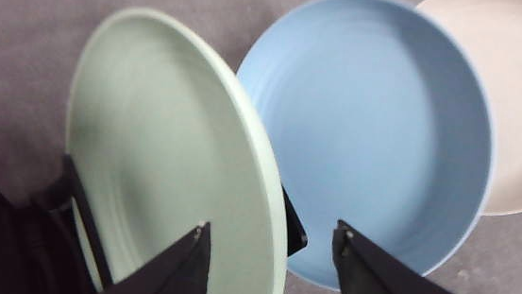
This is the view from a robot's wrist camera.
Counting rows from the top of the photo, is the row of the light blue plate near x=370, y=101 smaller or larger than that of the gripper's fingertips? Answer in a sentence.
The row number is smaller for the light blue plate near x=370, y=101.

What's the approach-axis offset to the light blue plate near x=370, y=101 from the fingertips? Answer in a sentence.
In the gripper's forward direction, the gap from the tips to the light blue plate near x=370, y=101 measures 6.9 in.

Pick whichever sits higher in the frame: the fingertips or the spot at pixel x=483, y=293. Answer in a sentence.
In the frame, the fingertips appear higher than the spot at pixel x=483, y=293.

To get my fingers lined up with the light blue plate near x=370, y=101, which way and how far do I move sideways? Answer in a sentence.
The off-center distance of the light blue plate near x=370, y=101 from the gripper centerline is 2.7 in to the right.

